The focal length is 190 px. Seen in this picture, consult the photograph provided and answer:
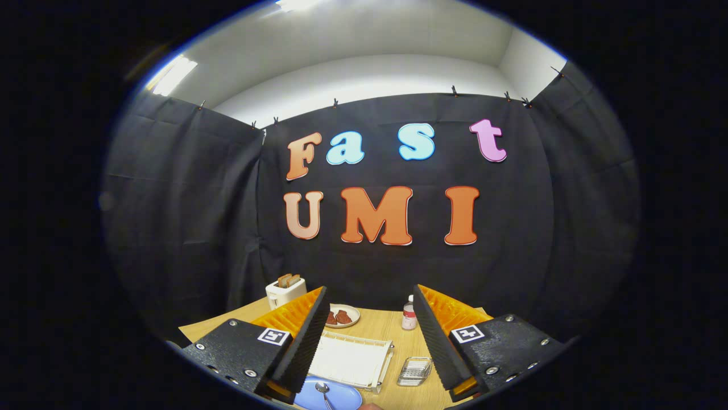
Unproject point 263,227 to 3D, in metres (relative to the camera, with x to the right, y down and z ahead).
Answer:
(-0.691, 0.115, 1.070)

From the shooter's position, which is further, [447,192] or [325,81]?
[325,81]

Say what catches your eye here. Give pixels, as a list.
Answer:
- blue plate (347, 396)
- spoon (323, 390)

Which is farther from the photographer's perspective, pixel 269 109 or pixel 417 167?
pixel 269 109

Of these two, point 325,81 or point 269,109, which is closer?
point 325,81

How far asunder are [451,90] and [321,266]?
57.84 inches

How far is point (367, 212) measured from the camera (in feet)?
2.85

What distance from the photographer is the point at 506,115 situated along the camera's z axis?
0.69 metres

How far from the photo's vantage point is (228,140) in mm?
906

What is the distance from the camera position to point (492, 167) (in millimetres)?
713

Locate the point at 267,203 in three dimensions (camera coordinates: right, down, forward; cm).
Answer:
(-65.8, -6.3, 107.9)

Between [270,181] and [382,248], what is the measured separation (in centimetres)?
86.4

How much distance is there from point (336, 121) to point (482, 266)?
1.19 metres

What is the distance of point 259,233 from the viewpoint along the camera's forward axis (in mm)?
1069

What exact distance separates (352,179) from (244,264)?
89.2 centimetres

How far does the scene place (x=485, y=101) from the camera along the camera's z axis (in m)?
0.73

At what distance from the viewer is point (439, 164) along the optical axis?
0.79m

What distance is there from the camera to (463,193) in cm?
74.9
